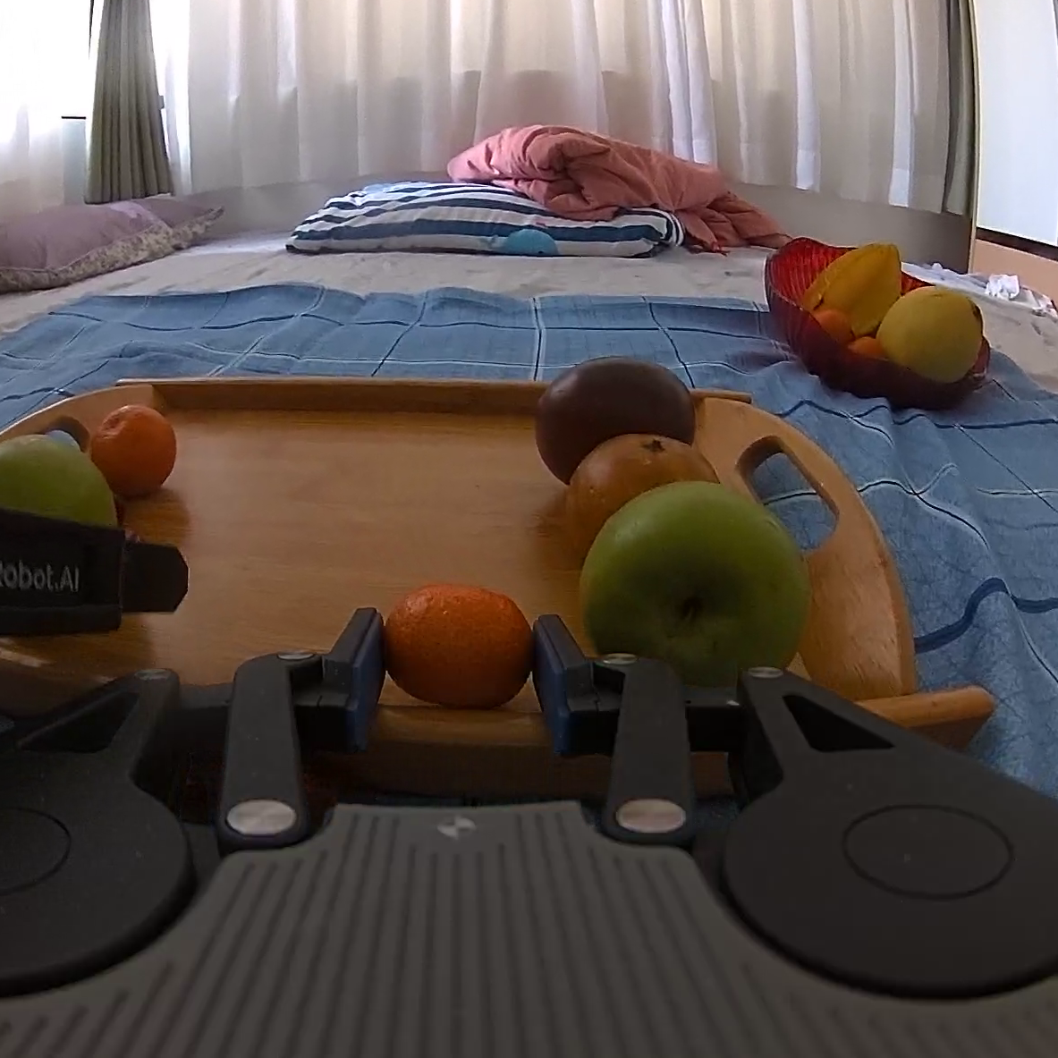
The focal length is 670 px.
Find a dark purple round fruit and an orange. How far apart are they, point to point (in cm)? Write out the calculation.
Dark purple round fruit: at (608, 397), depth ≈ 24.7 cm
Orange: at (459, 644), depth ≈ 13.4 cm
Gap across the image ≈ 8.4 cm
Depth gap = 24.7 - 13.4 = 11.3 cm
Total distance = sqrt(gap across the image^2 + depth gap^2) = sqrt(8.4^2 + 11.3^2) = 14.1 cm
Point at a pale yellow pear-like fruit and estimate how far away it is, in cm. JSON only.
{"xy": [931, 333], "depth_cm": 39.7}
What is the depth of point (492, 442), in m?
0.331
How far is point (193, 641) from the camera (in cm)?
19.6
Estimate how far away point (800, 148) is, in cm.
143.0
